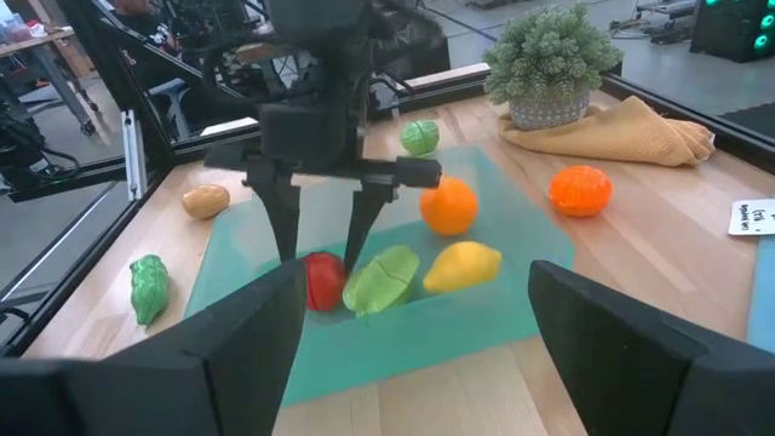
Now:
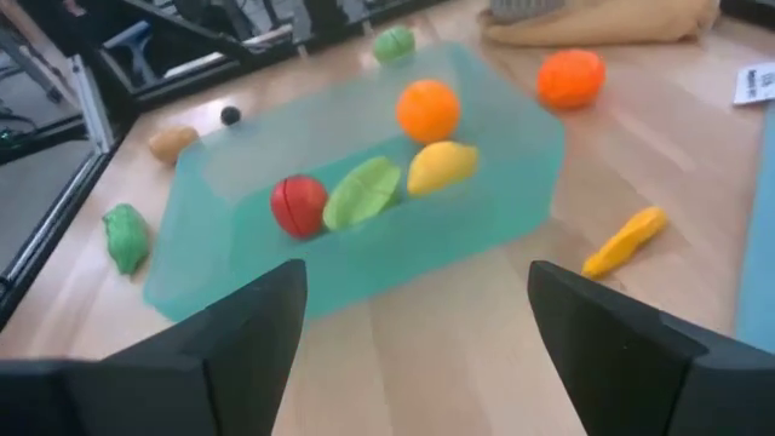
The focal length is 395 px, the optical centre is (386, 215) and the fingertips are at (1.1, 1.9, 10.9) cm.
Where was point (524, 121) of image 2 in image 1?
[538, 231]
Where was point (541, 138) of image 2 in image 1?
[552, 250]
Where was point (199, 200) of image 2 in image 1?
[227, 263]
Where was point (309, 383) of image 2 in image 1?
out of view
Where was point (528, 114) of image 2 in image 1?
[542, 226]
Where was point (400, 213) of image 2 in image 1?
[420, 306]
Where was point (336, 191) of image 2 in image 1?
[357, 274]
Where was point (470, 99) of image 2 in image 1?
[488, 200]
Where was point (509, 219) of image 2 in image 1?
[519, 321]
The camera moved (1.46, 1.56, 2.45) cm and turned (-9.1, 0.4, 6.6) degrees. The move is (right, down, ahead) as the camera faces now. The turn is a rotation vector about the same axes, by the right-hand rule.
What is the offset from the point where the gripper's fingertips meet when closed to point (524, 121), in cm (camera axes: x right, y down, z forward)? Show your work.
Match in image 1: (538, 231)
Lens distortion: small
Corrected for the turn = (538, 231) rotated by (9.1, -0.4, -6.6) degrees = (534, 151)
Parallax in y = 151 - 121 = 30 px
Pixels from centre = 151 - 215 = -64 px
Depth = (focal length * move down - pixels from centre * move ahead) / parallax = (395 * 1.56 - (-64) * 2.45) / 30 = (616.2 - (-156.8)) / 30 = 773 / 30 = 25.8 cm
Right of the camera = (x - centre x) * depth / focal length = (524 - 386) * 25.8 / 395 = 9.0 cm
Down from the camera = (y - centre y) * depth / focal length = (121 - 215) * 25.8 / 395 = -6.1 cm
From the fingertips = (right, down, depth) - fingertips = (9.0, -6.1, 25.8) - (1.1, 1.9, 10.9) = (7.9, -8.0, 14.9) cm
Is that point where the fingertips would close? no
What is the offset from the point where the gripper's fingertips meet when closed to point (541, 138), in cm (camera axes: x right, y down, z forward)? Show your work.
Match in image 1: (552, 250)
Lens distortion: small
Corrected for the turn = (552, 250) rotated by (9.1, -0.4, -6.6) degrees = (548, 168)
Parallax in y = 168 - 138 = 30 px
Pixels from centre = 168 - 215 = -47 px
Depth = (focal length * move down - pixels from centre * move ahead) / parallax = (395 * 1.56 - (-47) * 2.45) / 30 = (616.2 - (-115.15)) / 30 = 731.35 / 30 = 24.4 cm
Right of the camera = (x - centre x) * depth / focal length = (541 - 386) * 24.4 / 395 = 9.6 cm
Down from the camera = (y - centre y) * depth / focal length = (138 - 215) * 24.4 / 395 = -4.8 cm
From the fingertips = (right, down, depth) - fingertips = (9.6, -4.8, 24.4) - (1.1, 1.9, 10.9) = (8.5, -6.7, 13.5) cm
Is that point where the fingertips would close? no
